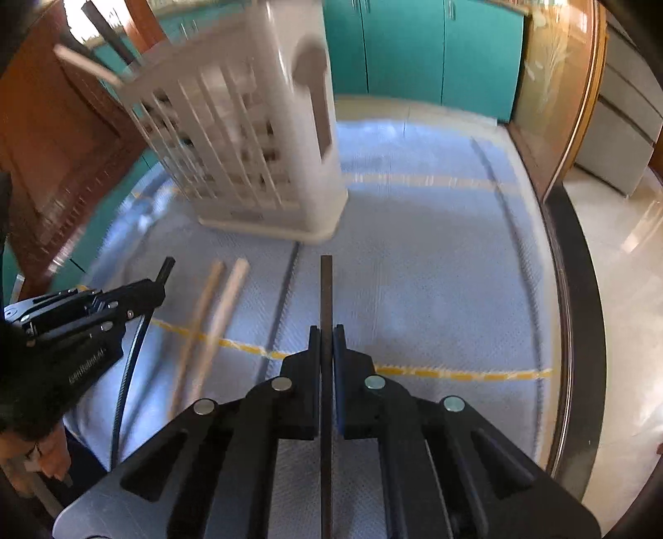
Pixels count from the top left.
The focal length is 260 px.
From the viewpoint of this photo, point (x=248, y=360) is 141 mm away.
From the look of it, point (x=258, y=311) is 158 mm from the camera.
Of the two, point (x=349, y=72) and point (x=145, y=350), the one nearest the camera is point (x=145, y=350).
Taking point (x=526, y=394) as the reference, point (x=298, y=273) is farther away by 72 mm.
Point (x=227, y=203) appears at a camera distance of 180 mm.
